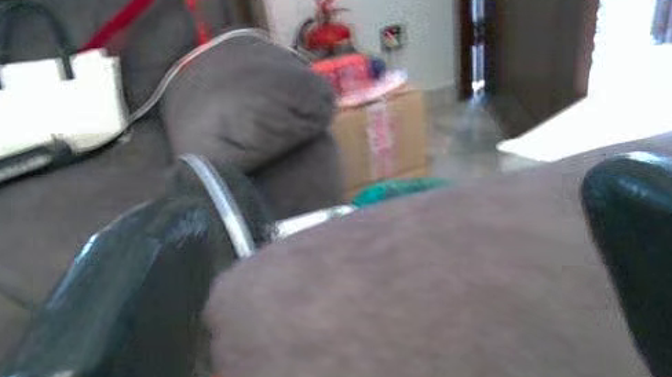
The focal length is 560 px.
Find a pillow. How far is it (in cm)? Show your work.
Pixel: (248, 102)
Edges: (170, 141), (308, 70)
Apparent span = √((308 − 170)² + (141 − 70)²) = 155 px
Physical span ≈ 26.0 cm
Distance from the camera = focal length × physical span / apparent span = 560 × 26.0 / 155 = 93.9 cm
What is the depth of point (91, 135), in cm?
109.2
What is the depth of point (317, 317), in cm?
41.2
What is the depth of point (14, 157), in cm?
98.8
